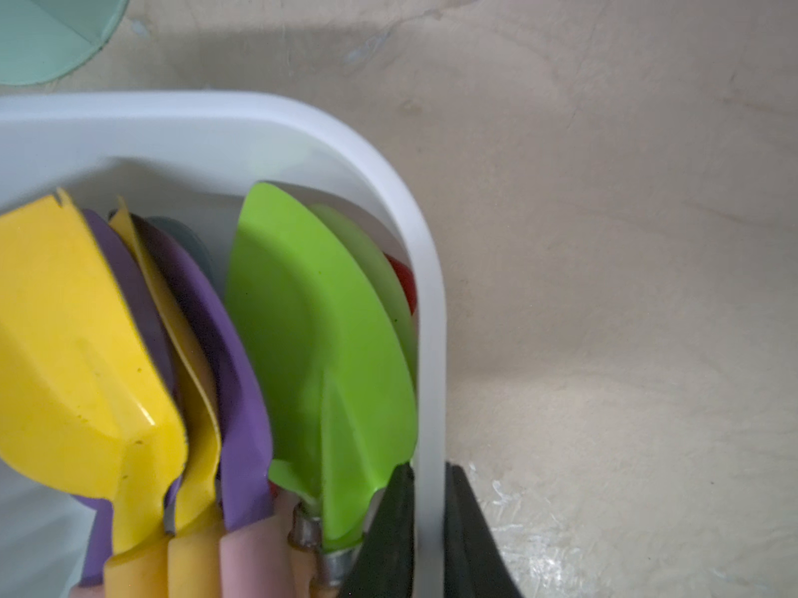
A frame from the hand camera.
From the wrist camera's view, on which side of the gripper, left or right, could another object sit without sharing the yellow shovel at pixel <60, 391>'s side?
A. left
B. right
B. right

Moving sideways, through which edge could the white storage box at pixel <187, 148> leave the frame after the shorter trip: right or left?
A. left
B. right
A. left

